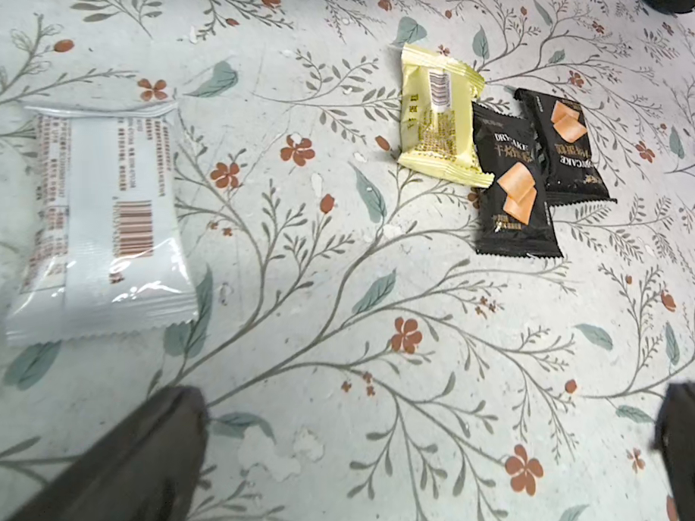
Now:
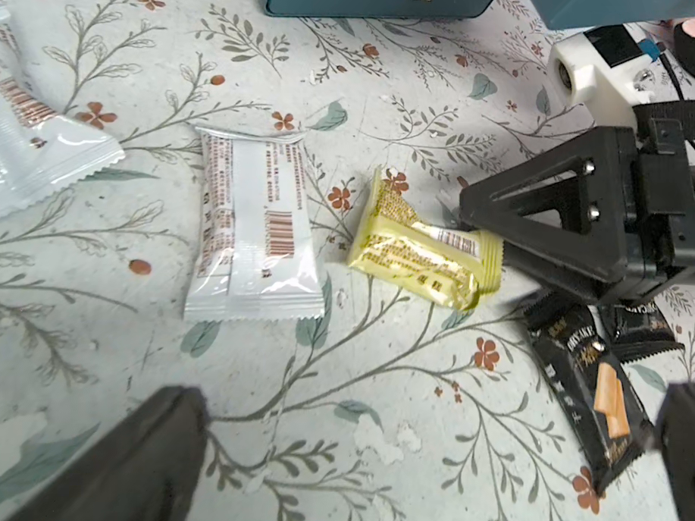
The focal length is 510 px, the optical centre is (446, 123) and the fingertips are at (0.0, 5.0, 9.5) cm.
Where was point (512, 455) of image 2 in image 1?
[435, 445]
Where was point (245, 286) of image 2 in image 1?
[88, 296]
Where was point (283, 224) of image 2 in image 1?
[139, 216]
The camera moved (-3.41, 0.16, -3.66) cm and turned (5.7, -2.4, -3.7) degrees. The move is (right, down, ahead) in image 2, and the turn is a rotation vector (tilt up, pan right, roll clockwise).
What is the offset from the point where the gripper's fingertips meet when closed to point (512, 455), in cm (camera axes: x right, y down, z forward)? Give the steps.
Same point in image 1: (435, 445)
Lens distortion: small
Corrected for the turn = (435, 445) rotated by (-5.7, 2.4, 3.7) degrees = (432, 520)
Disparity in x = 432 - 512 = -80 px
Pixels from centre = 432 - 446 = -14 px
Depth = (focal length × move right - pixels from centre × move ahead) / disparity = (510 × (-3.41) - (-14) × (-3.66)) / (-80) = (-1739.1 - 51.24) / (-80) = -1790.34 / (-80) = 22.4 cm
Right of the camera ≈ 3.0 cm
Down from the camera ≈ 13.7 cm
From the fingertips = (right, down, depth) - fingertips = (3.0, 13.7, 22.4) - (0.0, 5.0, 9.5) = (3.0, 8.7, 12.9) cm
If I closed now, would that point be between the fingertips? no
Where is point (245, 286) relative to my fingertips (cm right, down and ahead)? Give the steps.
Same point in image 1: (88, 296)
Lens distortion: small
Corrected for the turn = (88, 296) rotated by (-5.7, 2.4, 3.7) degrees = (95, 325)
Disparity in x = 95 - 245 = -150 px
Pixels from centre = 95 - 446 = -351 px
Depth = (focal length × move right - pixels from centre × move ahead) / disparity = (510 × (-3.41) - (-351) × (-3.66)) / (-150) = (-1739.1 - 1284.66) / (-150) = -3023.76 / (-150) = 20.2 cm
Right of the camera ≈ -7.9 cm
Down from the camera ≈ 6.0 cm
From the fingertips = (right, down, depth) - fingertips = (-7.9, 6.0, 20.2) - (0.0, 5.0, 9.5) = (-7.9, 1.0, 10.7) cm
If I closed now, would that point be between the fingertips? no
